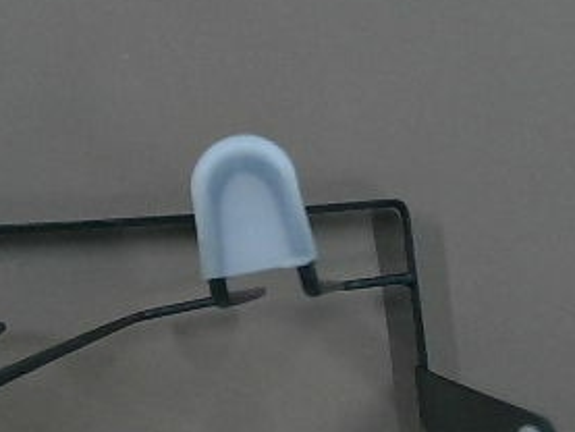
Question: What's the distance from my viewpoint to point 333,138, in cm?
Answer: roughly 33.4 cm

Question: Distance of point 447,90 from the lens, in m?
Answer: roughly 0.336 m

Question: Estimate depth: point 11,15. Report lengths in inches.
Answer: roughly 13.4 in

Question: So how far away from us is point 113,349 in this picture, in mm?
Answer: roughly 327 mm

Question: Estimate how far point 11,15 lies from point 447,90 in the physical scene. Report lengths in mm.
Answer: roughly 155 mm

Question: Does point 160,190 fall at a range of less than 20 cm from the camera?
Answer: no

